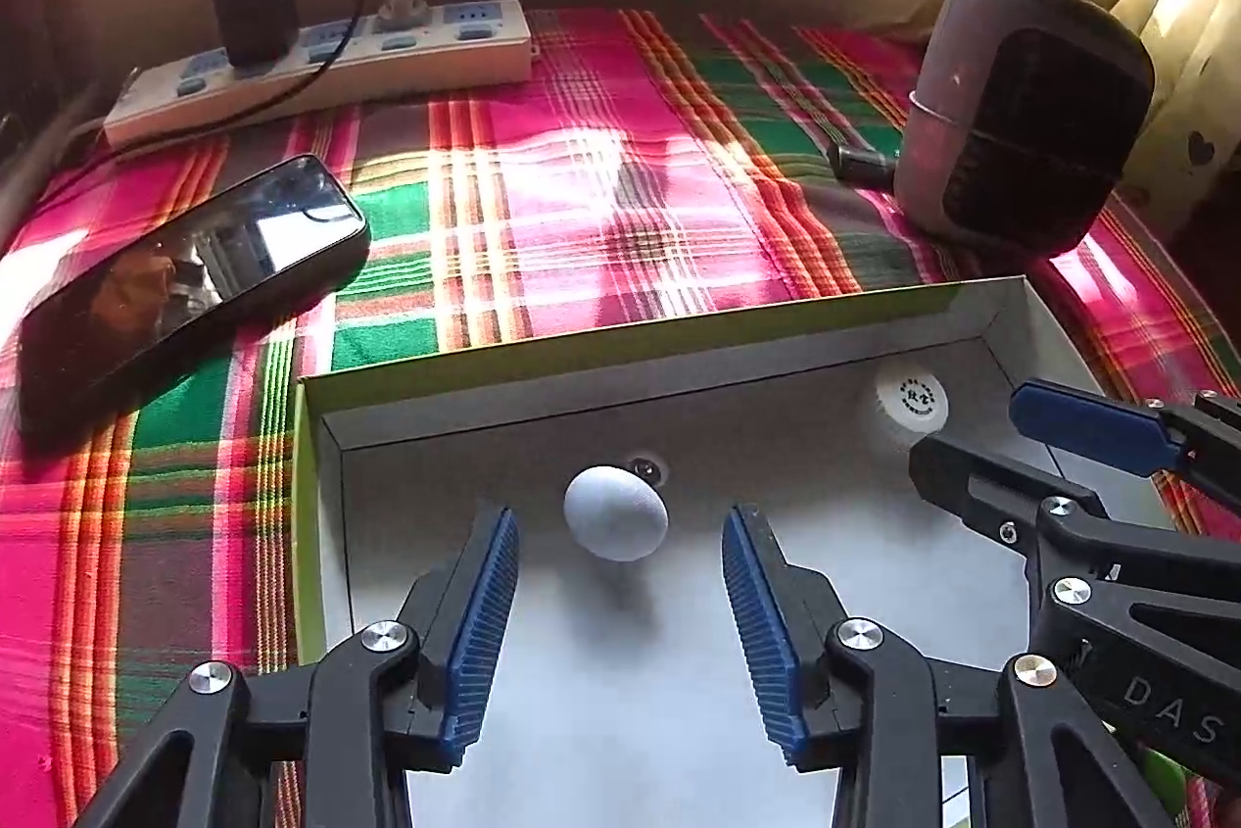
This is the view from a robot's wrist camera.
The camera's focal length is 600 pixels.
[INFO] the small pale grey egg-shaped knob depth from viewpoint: 5 inches
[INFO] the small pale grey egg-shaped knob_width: 1 inch
